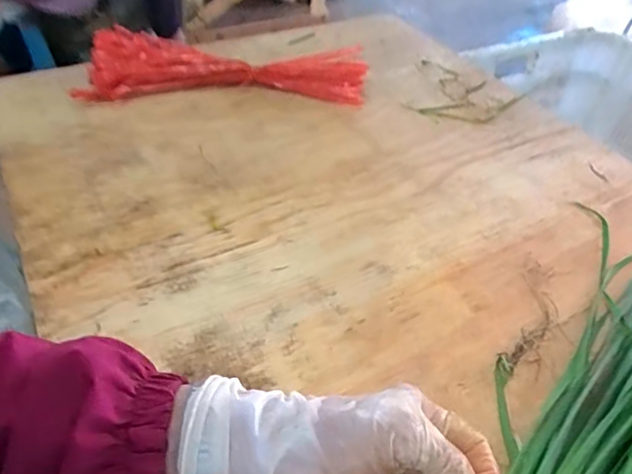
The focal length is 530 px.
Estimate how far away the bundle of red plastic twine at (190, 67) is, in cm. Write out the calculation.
Edge pixels: (90, 63), (368, 67)
Physical size ≈ 35.8 cm
Size in the image = sqrt((368 - 90)^2 + (67 - 63)^2) = 278 px
Distance from the camera = focal length * physical size / size in the image = 530 * 35.8 / 278 = 68.3 cm
